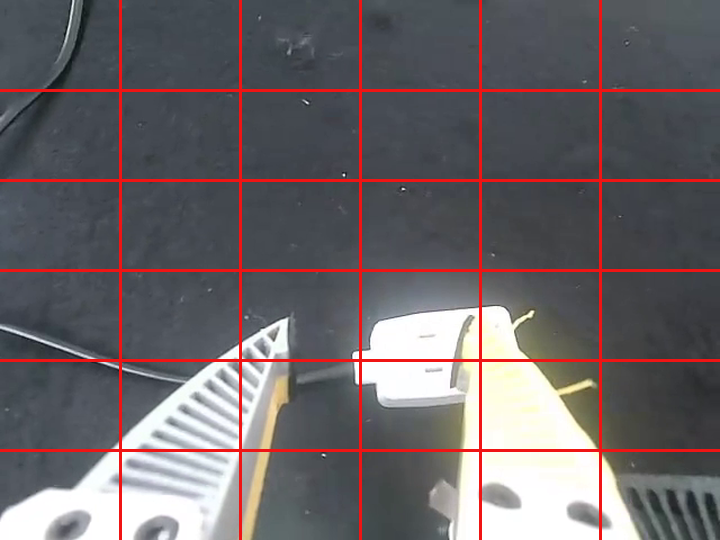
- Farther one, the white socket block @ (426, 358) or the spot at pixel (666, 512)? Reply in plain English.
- In this photo, of the white socket block @ (426, 358) and the spot at pixel (666, 512), the more distant one is the white socket block @ (426, 358).
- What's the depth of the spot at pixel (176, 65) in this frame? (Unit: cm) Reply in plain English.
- From where the picture was taken, the spot at pixel (176, 65) is about 25.1 centimeters away.
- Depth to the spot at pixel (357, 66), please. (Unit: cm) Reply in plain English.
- In camera coordinates, the spot at pixel (357, 66) has a depth of 26.2 centimeters.
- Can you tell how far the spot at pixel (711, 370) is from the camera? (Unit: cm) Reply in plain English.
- The camera depth at the spot at pixel (711, 370) is 20.0 centimeters.
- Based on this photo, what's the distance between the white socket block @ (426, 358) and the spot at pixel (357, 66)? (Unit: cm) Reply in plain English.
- The white socket block @ (426, 358) and the spot at pixel (357, 66) sit about 16.2 centimeters from each other.
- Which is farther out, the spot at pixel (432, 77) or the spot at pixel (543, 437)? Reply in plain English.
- In this photo, of the spot at pixel (432, 77) and the spot at pixel (543, 437), the more distant one is the spot at pixel (432, 77).
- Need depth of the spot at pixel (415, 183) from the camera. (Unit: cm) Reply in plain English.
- The spot at pixel (415, 183) has a depth from the camera of 23.0 centimeters.
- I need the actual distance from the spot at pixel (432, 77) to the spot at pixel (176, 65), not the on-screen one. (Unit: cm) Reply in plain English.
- Going straight from the spot at pixel (432, 77) to the spot at pixel (176, 65) covers 12.8 centimeters.
